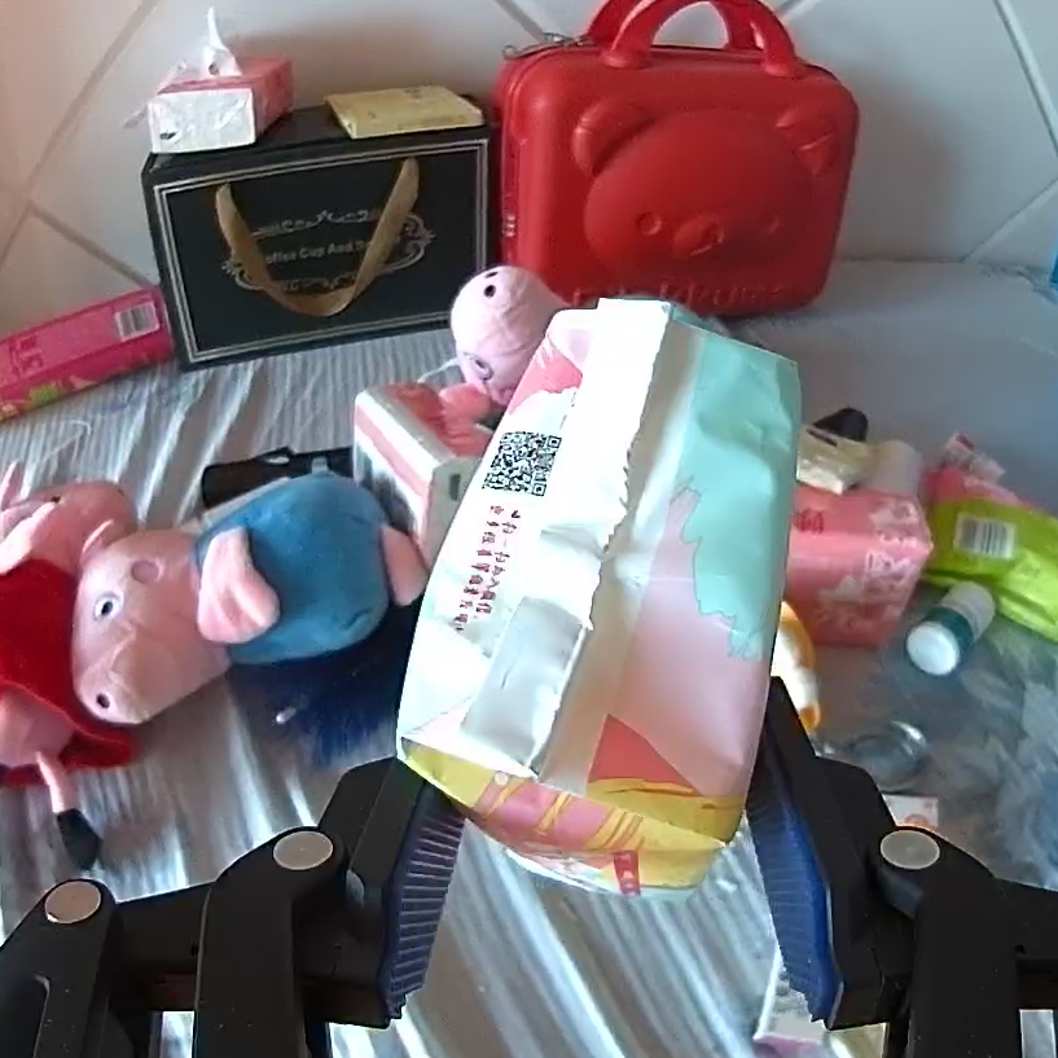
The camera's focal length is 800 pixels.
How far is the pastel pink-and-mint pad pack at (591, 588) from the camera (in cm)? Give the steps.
True size ≈ 4.5 cm
Opposite edges: (436, 558), (778, 625)
Size in the image = sqrt((778 - 436)^2 + (625 - 558)^2) = 349 px
Depth = focal length * true size / size in the image = 800 * 4.5 / 349 = 10.3 cm
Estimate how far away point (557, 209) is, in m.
0.588
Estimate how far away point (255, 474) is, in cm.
47.8
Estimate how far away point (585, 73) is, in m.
0.535
